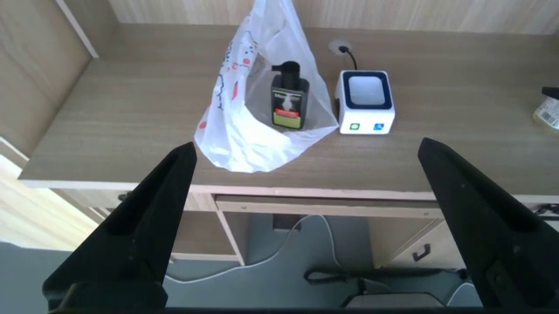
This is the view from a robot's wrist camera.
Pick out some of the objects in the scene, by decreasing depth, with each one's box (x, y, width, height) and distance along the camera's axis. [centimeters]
black strap: [304, 269, 48, 16], 107.0 cm
white square device: [335, 71, 60, 63], 52.2 cm
black pump bottle: [271, 61, 38, 68], 47.5 cm
white plastic bag: [195, 0, 143, 173], 43.5 cm

